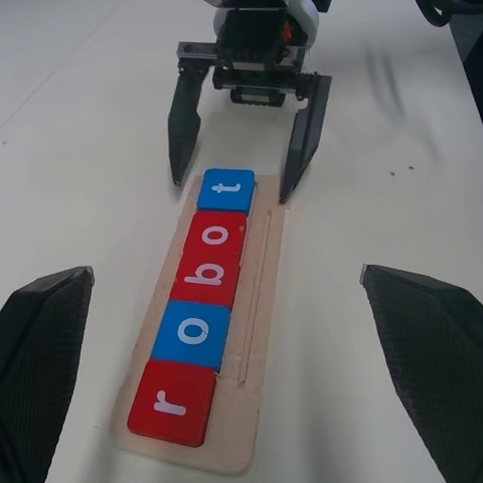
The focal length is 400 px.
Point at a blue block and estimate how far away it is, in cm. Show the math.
Location: (192, 332)
Edges: (160, 327), (225, 339)
Size in the image = √((225 - 160)² + (339 - 327)²) = 66 px
Physical size ≈ 3.1 cm
Depth = focal length · physical size / size in the image = 400 · 3.1 / 66 = 18.8 cm
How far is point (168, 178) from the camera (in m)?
0.27
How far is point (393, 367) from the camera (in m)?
0.09
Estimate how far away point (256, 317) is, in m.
0.19
